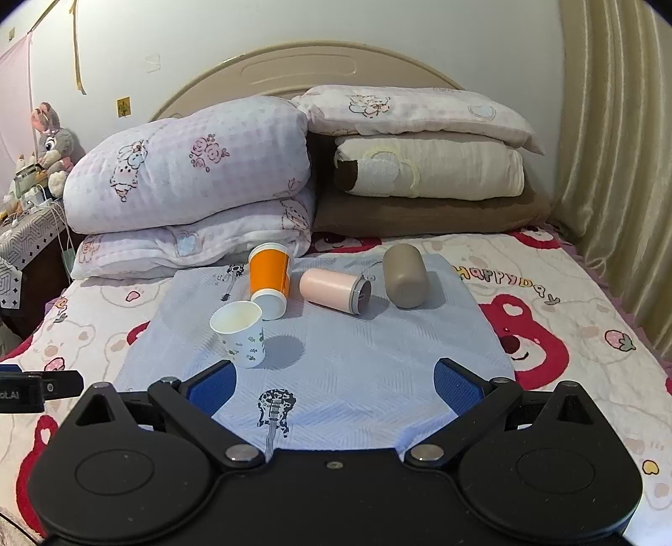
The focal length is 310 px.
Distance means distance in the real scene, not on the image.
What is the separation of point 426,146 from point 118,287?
0.832 meters

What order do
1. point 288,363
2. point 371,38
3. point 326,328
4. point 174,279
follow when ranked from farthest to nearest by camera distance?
1. point 371,38
2. point 174,279
3. point 326,328
4. point 288,363

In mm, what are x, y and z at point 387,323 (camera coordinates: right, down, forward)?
(89, 51, 502)

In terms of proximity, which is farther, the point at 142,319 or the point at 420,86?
the point at 420,86

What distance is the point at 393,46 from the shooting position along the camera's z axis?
85.6 centimetres

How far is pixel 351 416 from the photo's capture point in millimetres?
370

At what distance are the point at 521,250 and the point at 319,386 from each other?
614 millimetres

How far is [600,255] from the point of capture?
0.855m

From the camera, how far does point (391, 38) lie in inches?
32.98

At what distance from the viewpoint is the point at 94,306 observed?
0.601 m

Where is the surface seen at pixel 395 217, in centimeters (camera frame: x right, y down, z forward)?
(15.2, -17.9, 73.1)

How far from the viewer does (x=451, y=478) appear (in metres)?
0.050

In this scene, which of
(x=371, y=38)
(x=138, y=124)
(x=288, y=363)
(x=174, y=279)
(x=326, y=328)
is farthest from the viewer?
(x=138, y=124)

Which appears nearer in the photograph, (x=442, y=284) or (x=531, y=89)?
(x=442, y=284)

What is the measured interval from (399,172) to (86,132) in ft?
4.810

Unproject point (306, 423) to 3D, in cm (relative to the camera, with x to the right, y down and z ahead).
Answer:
(-3.3, 16.5, 37.0)

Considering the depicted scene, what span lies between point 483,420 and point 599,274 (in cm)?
123.3

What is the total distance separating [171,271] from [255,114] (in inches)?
16.18

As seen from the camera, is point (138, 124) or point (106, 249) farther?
point (138, 124)

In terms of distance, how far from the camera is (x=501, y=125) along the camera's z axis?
0.608 meters

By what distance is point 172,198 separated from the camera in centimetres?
57.7

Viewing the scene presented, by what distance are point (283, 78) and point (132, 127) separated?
28.34 inches

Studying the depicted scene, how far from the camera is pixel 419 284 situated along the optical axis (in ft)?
1.611
